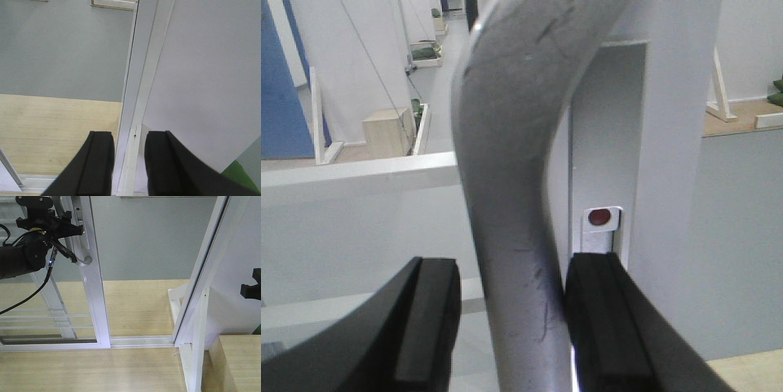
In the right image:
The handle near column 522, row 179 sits 86 millimetres from the camera.
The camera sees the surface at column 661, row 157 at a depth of 250 millimetres.
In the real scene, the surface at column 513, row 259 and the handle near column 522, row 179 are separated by 23 millimetres, point to point.
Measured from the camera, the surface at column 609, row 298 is 88 millimetres away.
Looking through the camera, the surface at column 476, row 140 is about 81 millimetres away.
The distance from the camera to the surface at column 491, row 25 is 73 millimetres.
